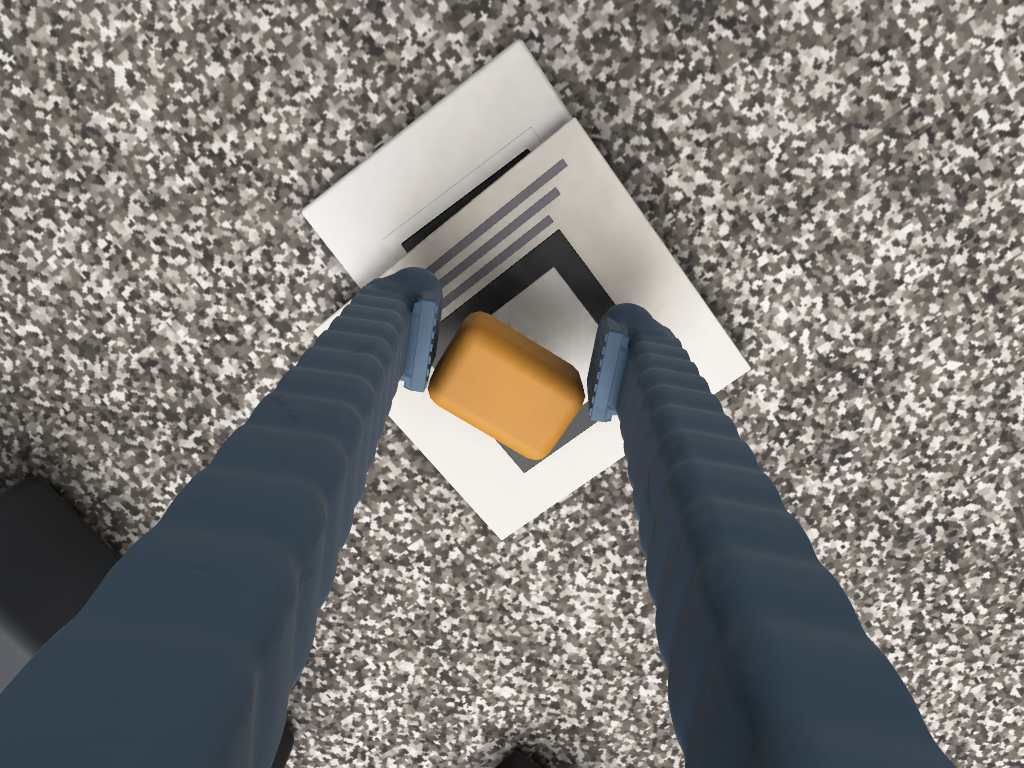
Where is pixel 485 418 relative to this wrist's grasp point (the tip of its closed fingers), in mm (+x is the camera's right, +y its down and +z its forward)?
(-13, 32, -19)

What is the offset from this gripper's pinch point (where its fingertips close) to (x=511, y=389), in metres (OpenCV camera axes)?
(-0.002, 0.020, -0.023)

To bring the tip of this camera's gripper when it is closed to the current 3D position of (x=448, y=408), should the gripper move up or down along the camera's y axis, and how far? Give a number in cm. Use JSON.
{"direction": "down", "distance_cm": 2.8}

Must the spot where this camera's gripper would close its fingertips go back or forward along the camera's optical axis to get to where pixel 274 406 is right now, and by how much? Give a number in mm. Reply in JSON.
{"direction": "back", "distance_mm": 161}

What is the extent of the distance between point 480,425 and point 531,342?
44mm

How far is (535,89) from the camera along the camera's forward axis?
1.023ft

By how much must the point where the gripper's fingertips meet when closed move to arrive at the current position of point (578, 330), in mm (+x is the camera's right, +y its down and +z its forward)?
(31, -8, 34)

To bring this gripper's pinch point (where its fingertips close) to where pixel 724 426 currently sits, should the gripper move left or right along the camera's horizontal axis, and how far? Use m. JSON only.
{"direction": "right", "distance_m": 0.054}

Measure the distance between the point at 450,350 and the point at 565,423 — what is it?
5.6 centimetres

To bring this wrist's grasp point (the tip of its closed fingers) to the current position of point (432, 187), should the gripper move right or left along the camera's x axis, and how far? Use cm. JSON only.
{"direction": "left", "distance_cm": 3.9}

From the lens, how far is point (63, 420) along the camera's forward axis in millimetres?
368

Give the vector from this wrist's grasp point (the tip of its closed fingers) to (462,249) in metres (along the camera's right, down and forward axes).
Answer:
(-0.025, -0.045, 0.022)

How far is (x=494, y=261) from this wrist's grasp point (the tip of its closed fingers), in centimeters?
4.8

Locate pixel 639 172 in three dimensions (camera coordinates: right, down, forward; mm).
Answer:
(60, -100, 326)

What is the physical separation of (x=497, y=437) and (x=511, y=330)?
4.7 cm

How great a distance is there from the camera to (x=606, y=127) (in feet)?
1.052

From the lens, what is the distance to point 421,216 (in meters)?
0.329

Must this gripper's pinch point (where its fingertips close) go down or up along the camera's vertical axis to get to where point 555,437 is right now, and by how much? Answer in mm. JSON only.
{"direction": "down", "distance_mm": 40}

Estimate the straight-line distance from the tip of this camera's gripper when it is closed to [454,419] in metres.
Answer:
0.070

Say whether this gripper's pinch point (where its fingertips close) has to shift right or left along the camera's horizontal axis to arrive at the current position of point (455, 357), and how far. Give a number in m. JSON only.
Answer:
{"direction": "left", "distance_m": 0.025}
